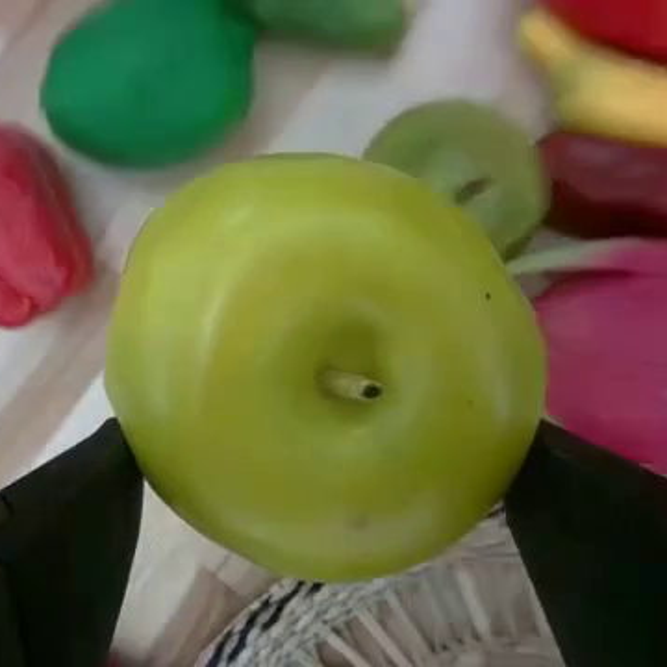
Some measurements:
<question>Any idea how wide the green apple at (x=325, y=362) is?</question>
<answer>approximately 2.7 in</answer>
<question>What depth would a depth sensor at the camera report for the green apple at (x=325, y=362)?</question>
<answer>approximately 3.4 in</answer>
